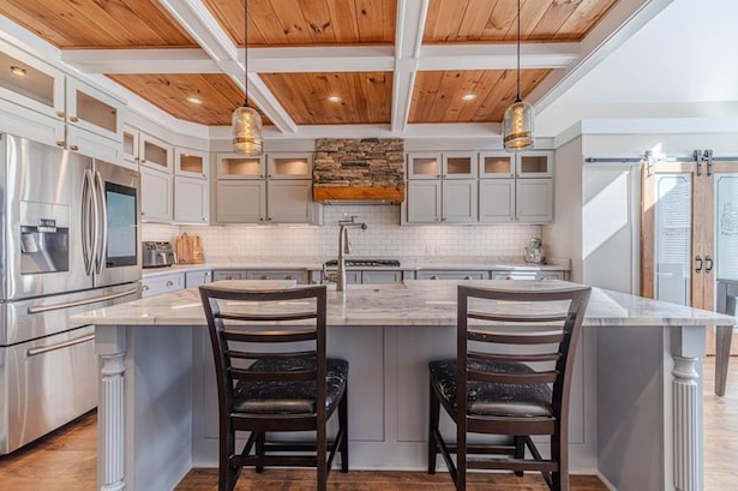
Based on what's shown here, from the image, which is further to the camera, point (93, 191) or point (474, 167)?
point (474, 167)

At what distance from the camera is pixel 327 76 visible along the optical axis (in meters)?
3.01

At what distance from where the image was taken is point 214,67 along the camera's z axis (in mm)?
2711

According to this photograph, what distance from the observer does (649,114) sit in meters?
4.37

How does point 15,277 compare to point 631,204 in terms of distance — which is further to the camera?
point 631,204

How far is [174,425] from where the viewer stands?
174cm

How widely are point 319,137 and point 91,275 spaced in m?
2.71

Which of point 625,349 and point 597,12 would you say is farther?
point 597,12

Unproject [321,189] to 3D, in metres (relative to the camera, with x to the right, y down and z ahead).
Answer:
(-0.56, -0.66, 4.15)

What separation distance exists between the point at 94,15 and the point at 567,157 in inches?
167

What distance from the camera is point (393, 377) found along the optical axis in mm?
1810

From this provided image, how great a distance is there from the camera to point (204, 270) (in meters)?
3.95

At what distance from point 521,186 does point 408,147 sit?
4.68ft

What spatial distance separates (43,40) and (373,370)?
10.8 feet

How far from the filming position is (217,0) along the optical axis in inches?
82.1

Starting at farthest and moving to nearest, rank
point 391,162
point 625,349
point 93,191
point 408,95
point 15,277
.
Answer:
point 391,162
point 408,95
point 93,191
point 15,277
point 625,349

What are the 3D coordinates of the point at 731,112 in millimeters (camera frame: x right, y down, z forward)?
(4481, -1646, 4352)

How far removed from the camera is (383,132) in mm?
4244

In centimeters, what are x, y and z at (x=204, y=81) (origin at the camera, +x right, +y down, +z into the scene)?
(-144, -144, 310)

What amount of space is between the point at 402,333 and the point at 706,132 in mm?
3854

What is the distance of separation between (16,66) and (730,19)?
685 cm

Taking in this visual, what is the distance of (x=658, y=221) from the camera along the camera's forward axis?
345 centimetres

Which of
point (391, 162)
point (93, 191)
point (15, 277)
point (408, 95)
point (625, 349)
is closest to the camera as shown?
point (625, 349)
